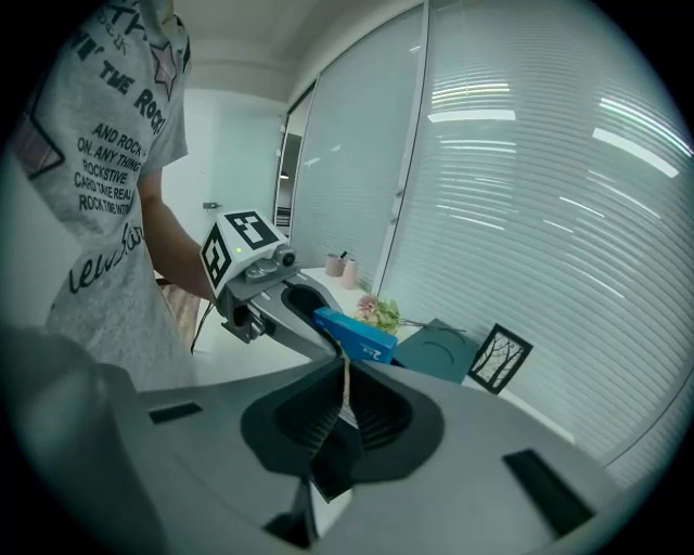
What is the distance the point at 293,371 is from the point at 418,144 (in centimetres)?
68.9

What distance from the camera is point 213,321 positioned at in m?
0.359

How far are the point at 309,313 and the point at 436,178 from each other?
53.6 centimetres

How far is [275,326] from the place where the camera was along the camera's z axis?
0.149 m

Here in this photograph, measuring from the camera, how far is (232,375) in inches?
9.85

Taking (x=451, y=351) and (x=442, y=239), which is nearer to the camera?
(x=451, y=351)

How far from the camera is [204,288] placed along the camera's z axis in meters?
0.175

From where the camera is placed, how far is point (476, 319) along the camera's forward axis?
39.0cm

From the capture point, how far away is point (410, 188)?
0.509 m

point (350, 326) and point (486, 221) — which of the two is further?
point (486, 221)

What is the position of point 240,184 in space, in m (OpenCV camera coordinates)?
(-1.326, -1.129, 1.609)

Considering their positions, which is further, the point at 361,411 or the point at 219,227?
the point at 219,227

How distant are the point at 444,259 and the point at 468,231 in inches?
4.39

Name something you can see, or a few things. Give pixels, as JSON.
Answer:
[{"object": "thin pale strip", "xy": [346, 379]}]

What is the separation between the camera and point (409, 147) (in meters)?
0.468

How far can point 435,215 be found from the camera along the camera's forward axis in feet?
1.508

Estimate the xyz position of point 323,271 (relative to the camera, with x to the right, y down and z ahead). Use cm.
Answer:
(-13.1, -3.1, 82.8)

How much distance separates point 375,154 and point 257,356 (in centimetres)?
81.7
